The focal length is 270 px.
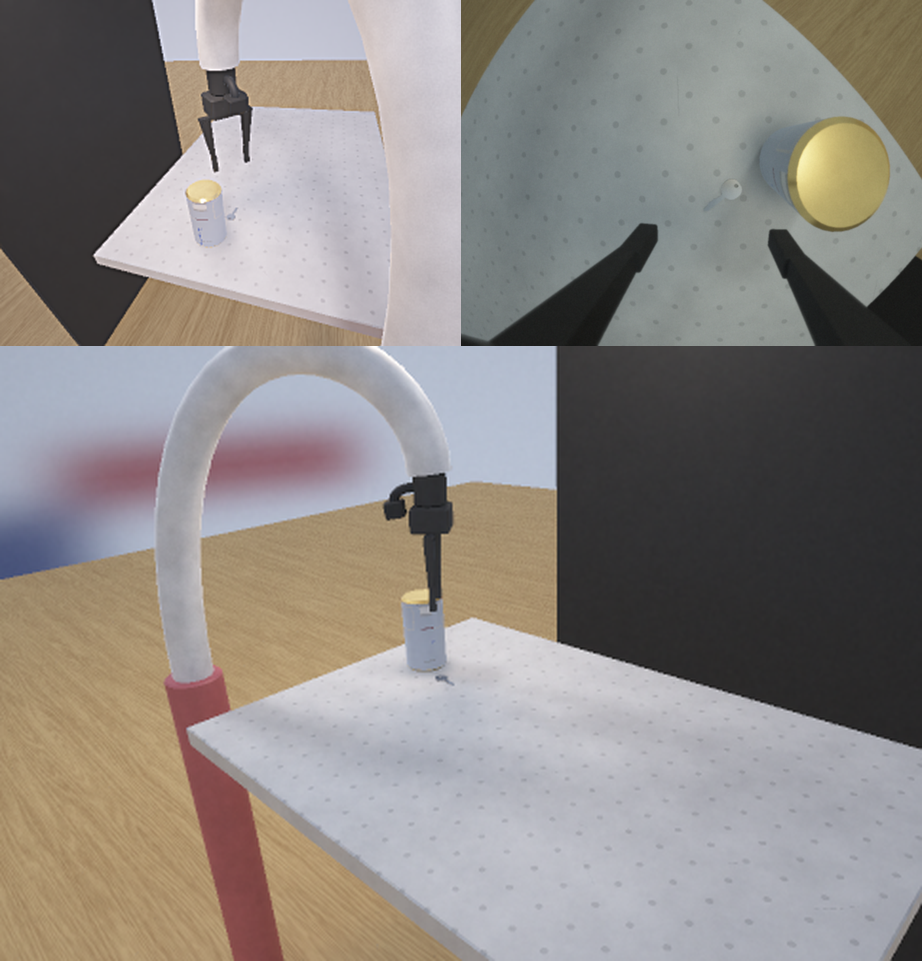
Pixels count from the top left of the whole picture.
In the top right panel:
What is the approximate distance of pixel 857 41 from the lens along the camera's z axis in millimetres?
795

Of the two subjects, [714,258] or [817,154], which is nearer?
[817,154]

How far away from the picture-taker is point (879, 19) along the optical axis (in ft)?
2.52

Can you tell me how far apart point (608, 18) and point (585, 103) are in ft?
0.32

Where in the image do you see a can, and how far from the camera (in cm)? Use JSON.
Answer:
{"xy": [828, 171], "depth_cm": 12.9}

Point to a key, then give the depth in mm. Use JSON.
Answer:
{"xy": [726, 193], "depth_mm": 257}

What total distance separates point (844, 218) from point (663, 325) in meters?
0.25

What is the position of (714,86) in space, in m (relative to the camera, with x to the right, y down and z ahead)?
(0.021, -0.083, 0.249)

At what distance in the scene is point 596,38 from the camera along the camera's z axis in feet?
0.84

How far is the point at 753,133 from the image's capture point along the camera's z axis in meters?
0.25

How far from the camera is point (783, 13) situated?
2.689 ft

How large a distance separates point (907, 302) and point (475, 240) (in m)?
0.84

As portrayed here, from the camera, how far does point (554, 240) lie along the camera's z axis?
0.29 meters

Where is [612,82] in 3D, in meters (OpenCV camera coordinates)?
(-0.083, -0.093, 0.260)

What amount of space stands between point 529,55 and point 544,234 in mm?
217

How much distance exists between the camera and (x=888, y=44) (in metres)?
0.78

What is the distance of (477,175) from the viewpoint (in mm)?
297

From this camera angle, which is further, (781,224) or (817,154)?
(781,224)
